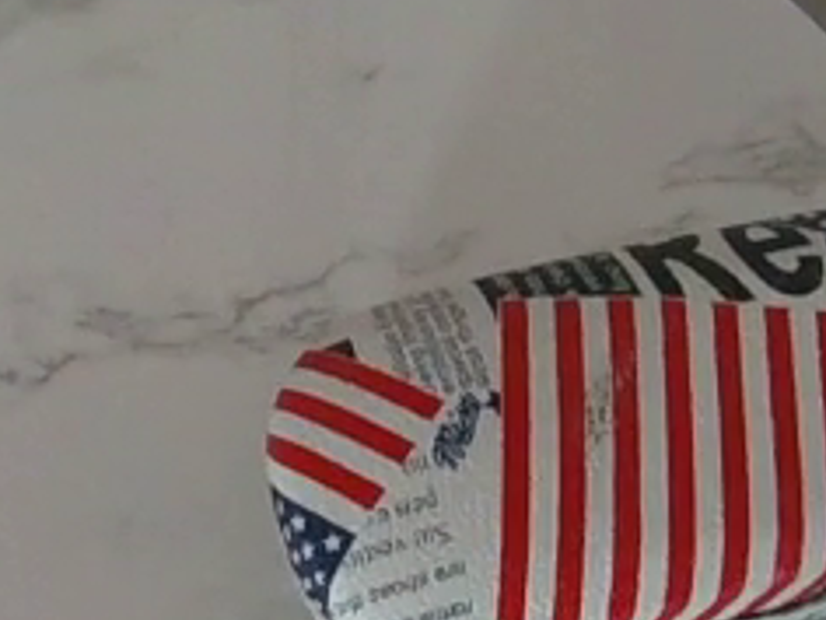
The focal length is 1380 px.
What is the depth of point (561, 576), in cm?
19.2
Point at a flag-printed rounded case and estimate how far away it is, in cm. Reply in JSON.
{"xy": [747, 450], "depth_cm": 19.9}
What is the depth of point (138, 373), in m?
0.248
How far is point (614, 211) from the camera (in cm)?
27.4
